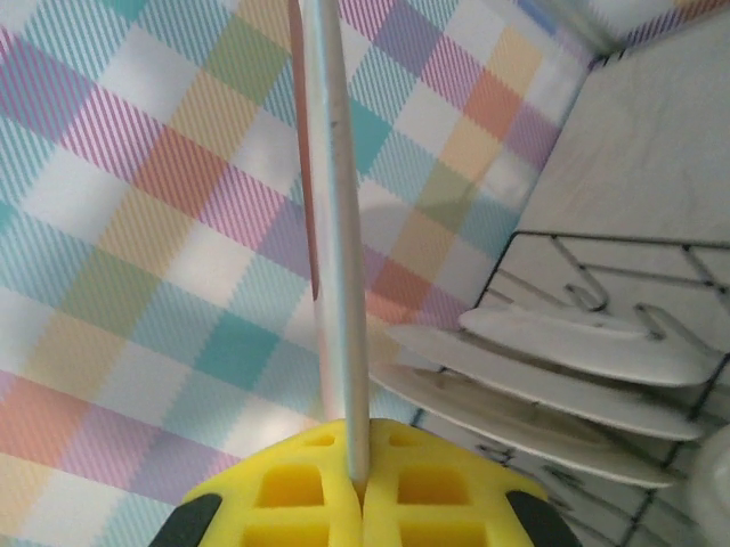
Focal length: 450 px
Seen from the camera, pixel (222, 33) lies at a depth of 58 centimeters.
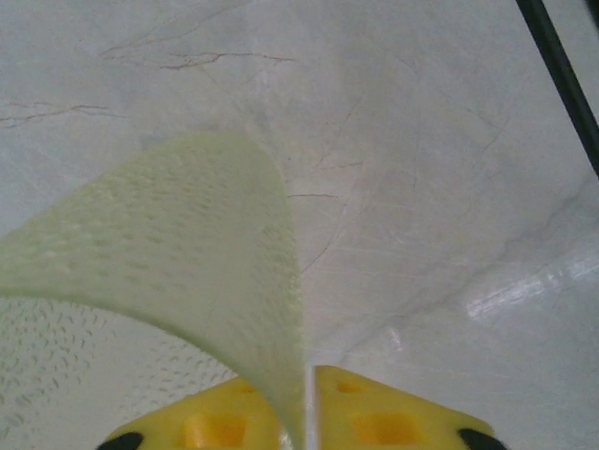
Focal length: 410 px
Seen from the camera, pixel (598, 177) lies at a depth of 15 centimeters.
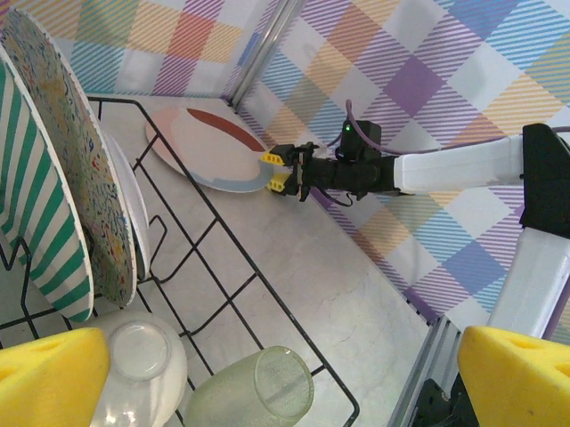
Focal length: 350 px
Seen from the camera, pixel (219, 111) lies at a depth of 82 centimeters.
